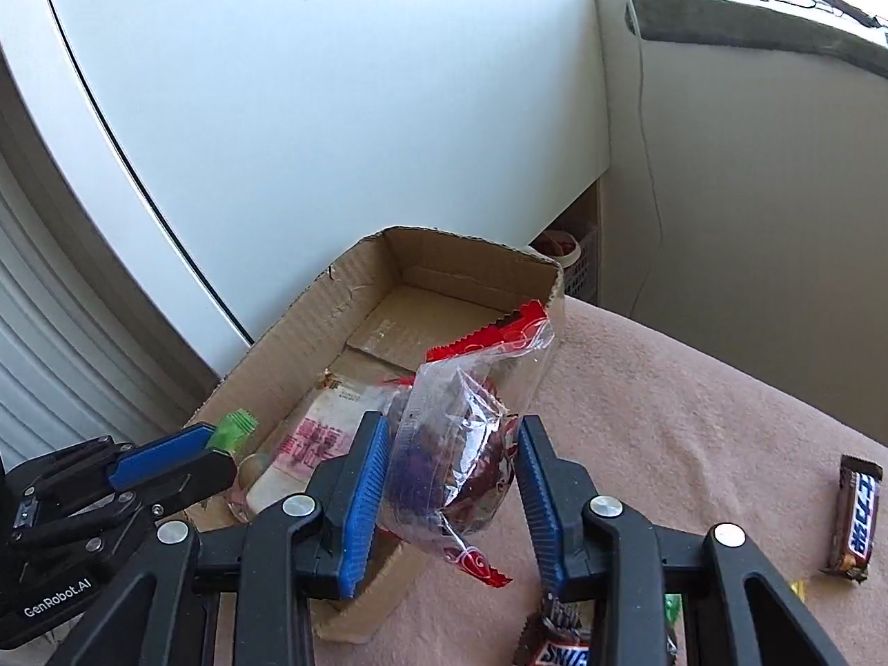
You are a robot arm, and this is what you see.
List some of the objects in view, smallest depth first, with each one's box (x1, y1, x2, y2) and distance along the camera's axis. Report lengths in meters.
- cardboard box: [188, 228, 564, 643], 0.368 m
- plastic basket: [564, 226, 599, 304], 0.830 m

